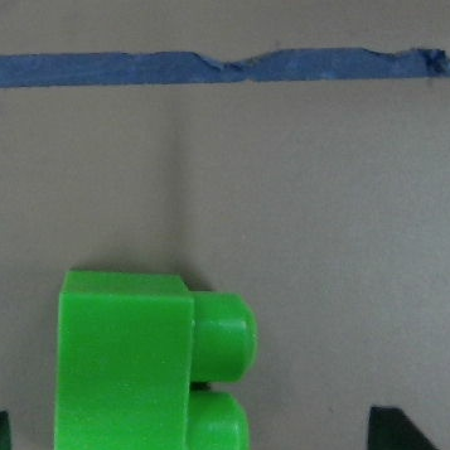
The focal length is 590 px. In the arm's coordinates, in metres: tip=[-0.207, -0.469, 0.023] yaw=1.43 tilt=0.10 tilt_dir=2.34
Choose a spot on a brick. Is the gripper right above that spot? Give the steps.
Brick: pixel (126, 407)
Going straight down, the gripper lands at: (183, 416)
Offset right in the picture ≈ -0.016 m
Offset up in the picture ≈ 0.003 m
Picture right, in the arm's axes = (cos(yaw), sin(yaw)) = (cos(1.43), sin(1.43)) = (0.140, 0.990)
Picture up, in the arm's axes = (-sin(yaw), cos(yaw)) = (-0.990, 0.140)
Move = offset right · picture right + offset up · picture up = -0.016 · (0.140, 0.990) + 0.003 · (-0.990, 0.140) = (-0.005, -0.015) m
Goal = tip + move = (-0.207, -0.469) + (-0.005, -0.015) = (-0.212, -0.484) m
Length of the move = √((-0.005)² + (-0.015)²) = 0.016 m
Lined up (within 0.02 m)? 0.016 < 0.02, so yes
